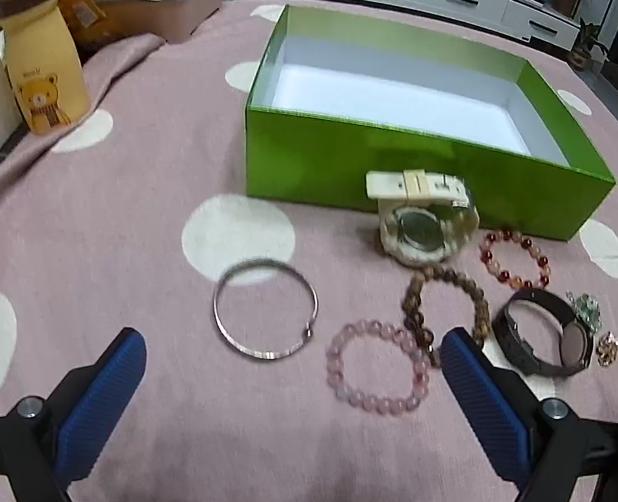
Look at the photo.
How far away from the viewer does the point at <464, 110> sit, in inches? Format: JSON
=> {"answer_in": 14.1}
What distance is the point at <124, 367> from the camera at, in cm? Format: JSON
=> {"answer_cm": 9.1}
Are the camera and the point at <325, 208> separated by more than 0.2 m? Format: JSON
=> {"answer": true}
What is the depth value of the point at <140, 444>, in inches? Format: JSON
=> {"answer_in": 6.0}
